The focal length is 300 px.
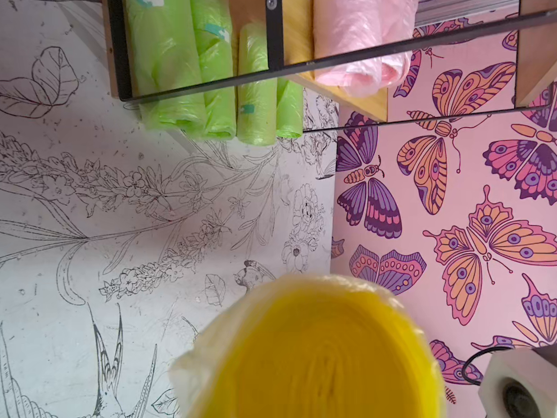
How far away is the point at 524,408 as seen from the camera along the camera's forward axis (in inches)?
4.68

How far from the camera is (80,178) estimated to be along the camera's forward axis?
273mm

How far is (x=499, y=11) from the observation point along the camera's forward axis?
0.611 m

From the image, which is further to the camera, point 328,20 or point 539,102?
point 539,102

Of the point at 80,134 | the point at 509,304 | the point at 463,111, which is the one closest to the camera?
the point at 80,134

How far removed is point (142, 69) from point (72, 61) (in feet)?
0.163

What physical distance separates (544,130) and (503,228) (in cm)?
19.6

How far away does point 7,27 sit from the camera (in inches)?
9.33

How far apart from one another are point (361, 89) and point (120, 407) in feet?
1.129

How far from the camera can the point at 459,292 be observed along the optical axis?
598 mm

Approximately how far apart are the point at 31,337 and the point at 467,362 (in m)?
0.692

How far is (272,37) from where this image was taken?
0.650 ft

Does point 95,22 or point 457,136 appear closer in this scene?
point 95,22

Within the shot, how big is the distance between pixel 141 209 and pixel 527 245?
668mm

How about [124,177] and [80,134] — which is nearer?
[80,134]

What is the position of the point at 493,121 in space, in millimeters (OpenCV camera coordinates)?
(457, -173, 595)

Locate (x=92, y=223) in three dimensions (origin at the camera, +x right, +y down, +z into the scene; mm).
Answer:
(-155, 13, 280)

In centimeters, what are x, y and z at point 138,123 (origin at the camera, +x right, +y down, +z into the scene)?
(-13.2, -7.6, 31.5)

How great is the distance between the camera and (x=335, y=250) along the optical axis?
762 millimetres

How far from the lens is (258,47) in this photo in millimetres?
384

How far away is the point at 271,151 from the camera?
501 mm

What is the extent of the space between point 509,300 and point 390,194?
321 millimetres

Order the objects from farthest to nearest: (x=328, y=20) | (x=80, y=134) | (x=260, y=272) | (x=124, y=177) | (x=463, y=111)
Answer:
(x=463, y=111) > (x=260, y=272) > (x=124, y=177) > (x=80, y=134) > (x=328, y=20)
